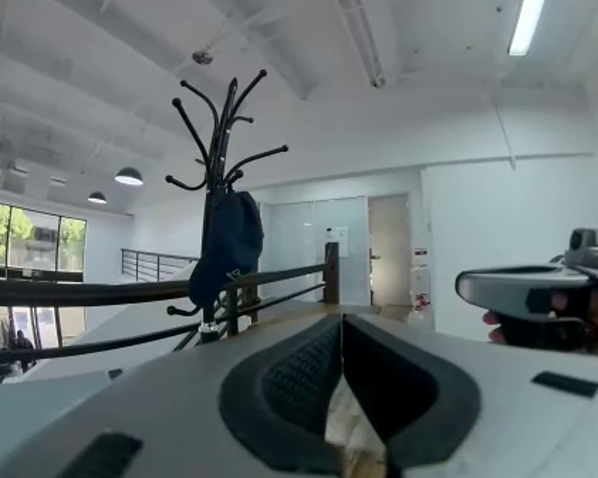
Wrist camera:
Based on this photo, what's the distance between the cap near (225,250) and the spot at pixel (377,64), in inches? About 111.8 inches apart.
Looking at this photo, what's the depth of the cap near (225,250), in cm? 47.8 centimetres.
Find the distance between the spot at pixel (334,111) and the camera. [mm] 2759 millimetres from the camera.
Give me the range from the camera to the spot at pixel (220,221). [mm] I'd estimate 485 millimetres.
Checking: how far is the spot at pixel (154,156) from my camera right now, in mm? Estimated at 4492 millimetres.
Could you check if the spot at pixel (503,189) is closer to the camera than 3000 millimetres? yes
